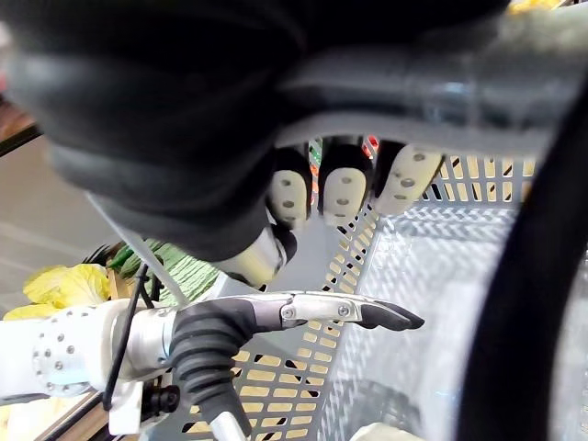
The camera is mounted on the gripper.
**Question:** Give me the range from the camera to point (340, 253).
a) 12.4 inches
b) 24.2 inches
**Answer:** a) 12.4 inches

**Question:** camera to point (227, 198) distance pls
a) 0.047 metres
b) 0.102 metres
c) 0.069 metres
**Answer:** c) 0.069 metres

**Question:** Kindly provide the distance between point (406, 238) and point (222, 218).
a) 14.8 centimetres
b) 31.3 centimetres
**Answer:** b) 31.3 centimetres

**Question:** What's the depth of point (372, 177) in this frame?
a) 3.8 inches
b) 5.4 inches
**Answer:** a) 3.8 inches

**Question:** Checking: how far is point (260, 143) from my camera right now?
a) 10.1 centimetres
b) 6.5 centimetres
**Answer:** b) 6.5 centimetres

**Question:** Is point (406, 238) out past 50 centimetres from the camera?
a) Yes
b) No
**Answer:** b) No

